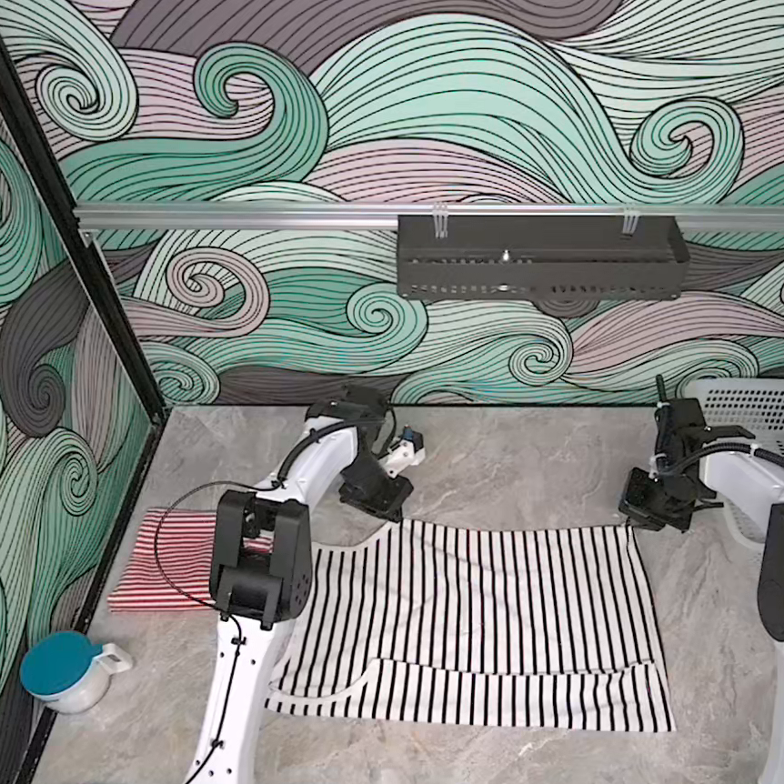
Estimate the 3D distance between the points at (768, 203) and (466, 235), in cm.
44.5
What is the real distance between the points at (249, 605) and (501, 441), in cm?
62.0
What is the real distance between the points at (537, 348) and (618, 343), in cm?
14.1
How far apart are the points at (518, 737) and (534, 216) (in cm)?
72.1
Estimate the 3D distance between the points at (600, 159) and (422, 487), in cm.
56.6
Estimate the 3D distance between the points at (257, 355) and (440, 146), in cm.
47.6
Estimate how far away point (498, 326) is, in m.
1.13
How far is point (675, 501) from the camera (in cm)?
89.7
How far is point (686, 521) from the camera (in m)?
0.94
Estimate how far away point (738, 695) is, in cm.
89.0
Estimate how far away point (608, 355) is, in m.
1.20
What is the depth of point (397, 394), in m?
1.25
